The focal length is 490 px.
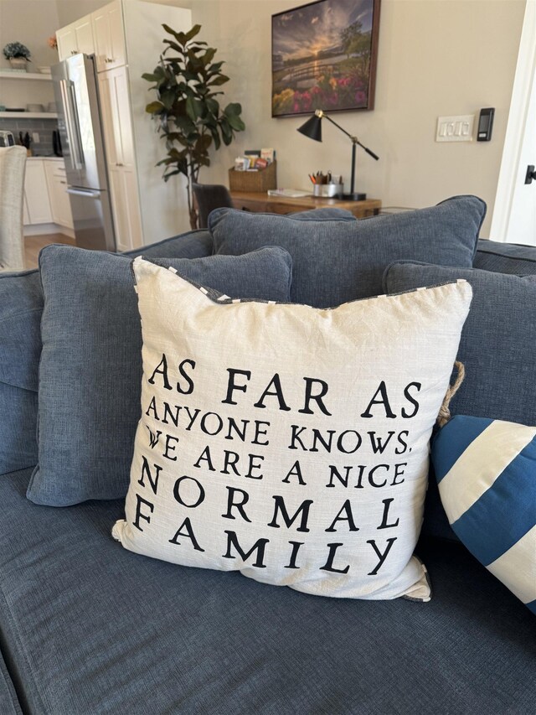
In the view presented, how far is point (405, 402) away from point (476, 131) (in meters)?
2.31

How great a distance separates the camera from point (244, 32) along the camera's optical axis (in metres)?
3.62

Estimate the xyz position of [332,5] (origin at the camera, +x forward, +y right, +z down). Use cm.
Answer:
(289, 38, -207)

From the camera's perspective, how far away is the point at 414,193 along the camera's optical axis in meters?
2.82

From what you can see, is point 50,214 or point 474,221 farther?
point 50,214

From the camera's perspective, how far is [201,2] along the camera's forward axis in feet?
12.9

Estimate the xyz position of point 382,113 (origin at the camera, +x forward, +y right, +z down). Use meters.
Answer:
(2.86, 0.67, -1.42)

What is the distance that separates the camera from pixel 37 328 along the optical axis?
1.00m

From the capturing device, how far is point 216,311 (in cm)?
73

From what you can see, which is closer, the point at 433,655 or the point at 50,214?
the point at 433,655

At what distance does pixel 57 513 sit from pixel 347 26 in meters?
3.05

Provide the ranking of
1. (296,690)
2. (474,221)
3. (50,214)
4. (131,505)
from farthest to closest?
(50,214), (474,221), (131,505), (296,690)

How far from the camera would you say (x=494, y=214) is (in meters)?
2.48

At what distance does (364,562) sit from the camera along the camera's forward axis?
0.70 m

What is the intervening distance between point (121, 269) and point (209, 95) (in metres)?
3.30

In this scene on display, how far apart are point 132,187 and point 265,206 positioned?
1670mm

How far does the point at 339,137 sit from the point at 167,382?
9.44 feet

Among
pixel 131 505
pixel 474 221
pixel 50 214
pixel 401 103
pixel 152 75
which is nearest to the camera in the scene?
pixel 131 505

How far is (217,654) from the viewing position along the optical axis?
67 cm

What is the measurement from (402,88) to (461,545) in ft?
8.64

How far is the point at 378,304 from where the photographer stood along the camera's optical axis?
70cm

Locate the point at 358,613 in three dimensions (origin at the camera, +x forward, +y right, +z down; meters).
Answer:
(0.73, 0.13, 0.38)
